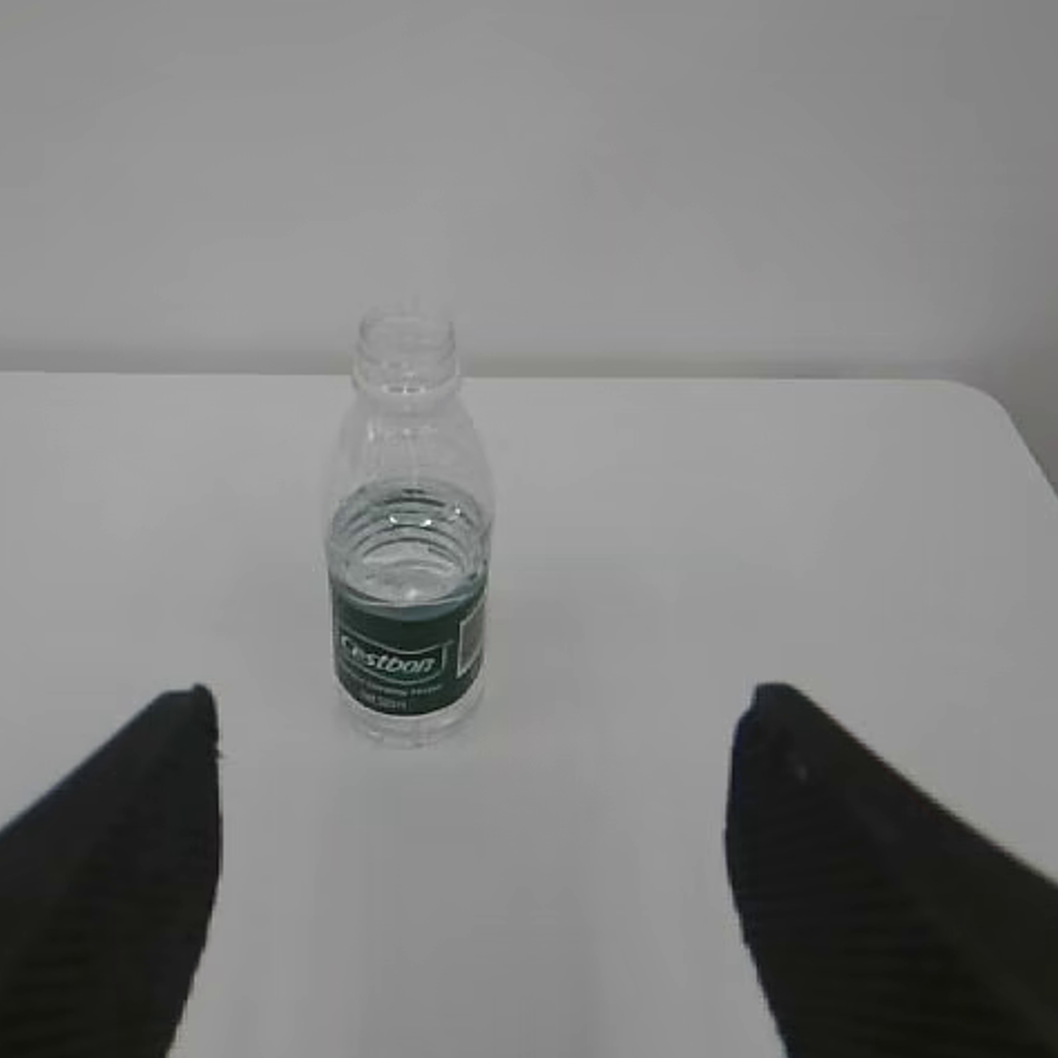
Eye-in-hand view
Depth of the bottle from the viewer?
36.9cm.
Find the true width of the bottle.
5.6cm.
